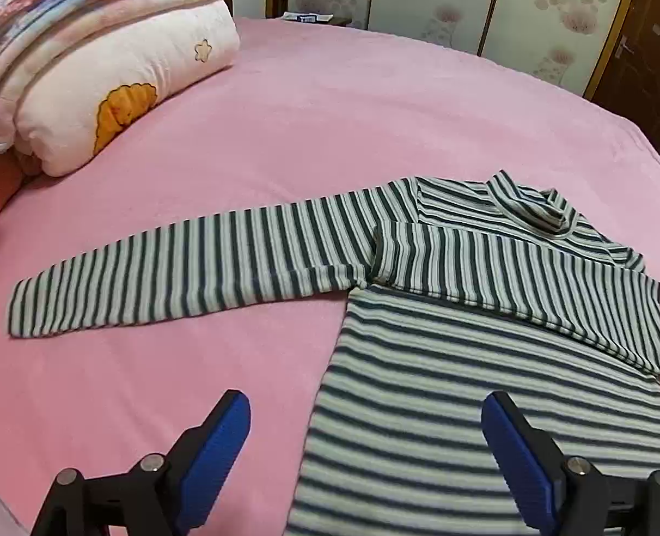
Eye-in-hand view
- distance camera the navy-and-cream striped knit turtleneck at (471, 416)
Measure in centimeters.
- 24.2 centimeters.
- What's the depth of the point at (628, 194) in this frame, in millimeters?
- 517 millimeters.
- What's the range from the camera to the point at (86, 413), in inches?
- 9.1 inches.
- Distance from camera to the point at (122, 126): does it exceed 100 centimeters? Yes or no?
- No.
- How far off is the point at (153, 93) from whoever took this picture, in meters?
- 0.594 meters.
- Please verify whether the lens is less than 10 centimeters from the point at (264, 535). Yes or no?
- No.
